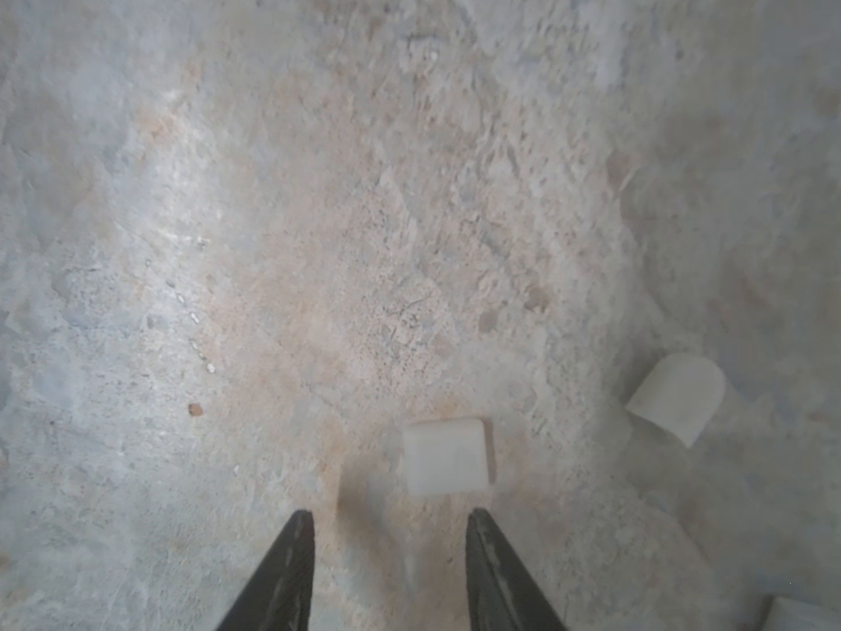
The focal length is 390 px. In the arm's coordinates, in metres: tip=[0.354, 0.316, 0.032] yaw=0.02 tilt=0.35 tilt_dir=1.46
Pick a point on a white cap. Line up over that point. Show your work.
White cap: pixel (446, 453)
Spot straight below the gripper: (388, 489)
Gap right in the picture ≈ 0.015 m
Gap up in the picture ≈ 0.012 m
Picture right, in the arm's axes = (cos(yaw), sin(yaw)) = (cos(0.02), sin(0.02)) = (1.000, 0.020)
Picture up, in the arm's axes = (-sin(yaw), cos(yaw)) = (-0.020, 1.000)
Move = gap right × picture right + gap up × picture up = 0.015 × (1.000, 0.020) + 0.012 × (-0.020, 1.000) = (0.015, 0.012) m
New position = tip + move = (0.354, 0.316) + (0.015, 0.012) = (0.369, 0.328) m
Length of the move = √(0.015² + 0.012²) = 0.019 m
Lined up already (within 0.02 m)? 0.019 < 0.02, so yes
